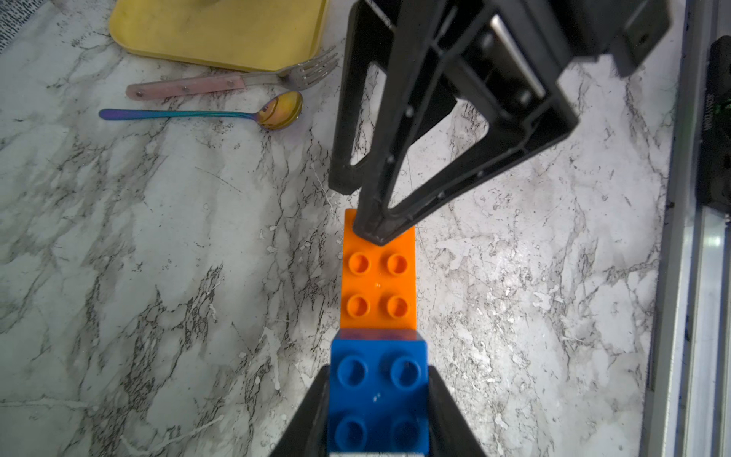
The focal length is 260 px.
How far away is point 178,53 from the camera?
25.8 centimetres

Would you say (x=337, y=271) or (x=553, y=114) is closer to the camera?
(x=553, y=114)

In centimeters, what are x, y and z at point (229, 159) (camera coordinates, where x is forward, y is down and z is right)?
(24.2, -6.5, -13.7)

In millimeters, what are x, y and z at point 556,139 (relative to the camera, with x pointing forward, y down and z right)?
(81, -28, 58)

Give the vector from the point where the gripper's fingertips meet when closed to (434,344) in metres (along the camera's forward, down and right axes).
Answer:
(0.121, 0.038, 0.051)

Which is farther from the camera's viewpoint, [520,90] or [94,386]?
[94,386]

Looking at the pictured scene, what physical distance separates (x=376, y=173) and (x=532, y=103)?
1.96 inches

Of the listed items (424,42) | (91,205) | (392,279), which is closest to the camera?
(424,42)

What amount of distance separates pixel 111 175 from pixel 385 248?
11.17 inches

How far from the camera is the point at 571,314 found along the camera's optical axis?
22.5 cm

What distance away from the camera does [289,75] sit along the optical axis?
25.9 cm

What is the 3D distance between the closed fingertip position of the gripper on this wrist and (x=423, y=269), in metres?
0.142

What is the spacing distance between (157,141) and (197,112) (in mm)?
45

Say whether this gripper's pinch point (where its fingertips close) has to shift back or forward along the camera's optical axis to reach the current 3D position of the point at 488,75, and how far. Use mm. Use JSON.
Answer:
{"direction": "back", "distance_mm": 25}

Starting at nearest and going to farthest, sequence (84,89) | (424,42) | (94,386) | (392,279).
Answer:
(424,42) < (392,279) < (94,386) < (84,89)

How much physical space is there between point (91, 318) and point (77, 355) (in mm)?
27

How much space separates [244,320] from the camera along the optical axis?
214 millimetres

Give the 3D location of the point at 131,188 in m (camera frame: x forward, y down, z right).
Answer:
(0.233, -0.038, -0.221)

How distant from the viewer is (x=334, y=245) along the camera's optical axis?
0.230 m

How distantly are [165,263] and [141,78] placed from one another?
180 millimetres

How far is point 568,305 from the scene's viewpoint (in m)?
0.227

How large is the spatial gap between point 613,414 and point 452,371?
137mm

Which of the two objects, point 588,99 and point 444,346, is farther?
point 588,99

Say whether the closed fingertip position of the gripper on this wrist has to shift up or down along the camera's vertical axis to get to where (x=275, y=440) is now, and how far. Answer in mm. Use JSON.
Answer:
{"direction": "down", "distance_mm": 100}

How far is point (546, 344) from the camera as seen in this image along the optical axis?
0.720 feet

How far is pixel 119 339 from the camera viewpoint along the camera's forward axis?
20.7 centimetres

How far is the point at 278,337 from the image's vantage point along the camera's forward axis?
0.697 feet
